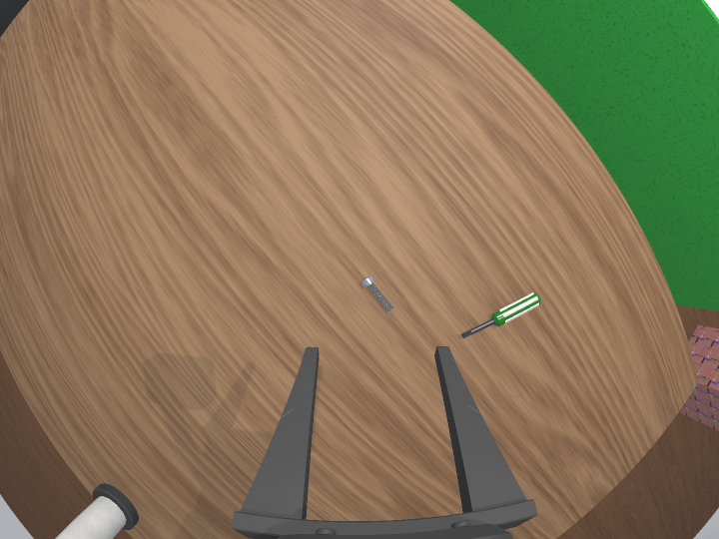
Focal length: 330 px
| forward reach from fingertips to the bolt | 15.7 centimeters |
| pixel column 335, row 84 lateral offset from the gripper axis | left: 3.3 centimeters |
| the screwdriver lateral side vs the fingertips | right |
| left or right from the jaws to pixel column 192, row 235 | left |
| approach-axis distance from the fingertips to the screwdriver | 13.8 centimeters |
